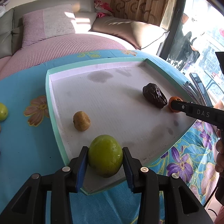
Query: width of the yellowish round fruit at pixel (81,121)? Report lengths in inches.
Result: 0.9in
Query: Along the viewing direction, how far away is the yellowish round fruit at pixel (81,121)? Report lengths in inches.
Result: 5.3in
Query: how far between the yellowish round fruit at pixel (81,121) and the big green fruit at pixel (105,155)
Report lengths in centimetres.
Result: 5.8cm
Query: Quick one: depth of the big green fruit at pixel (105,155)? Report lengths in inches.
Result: 3.8in
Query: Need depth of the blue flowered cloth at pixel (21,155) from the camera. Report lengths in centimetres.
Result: 11.6cm
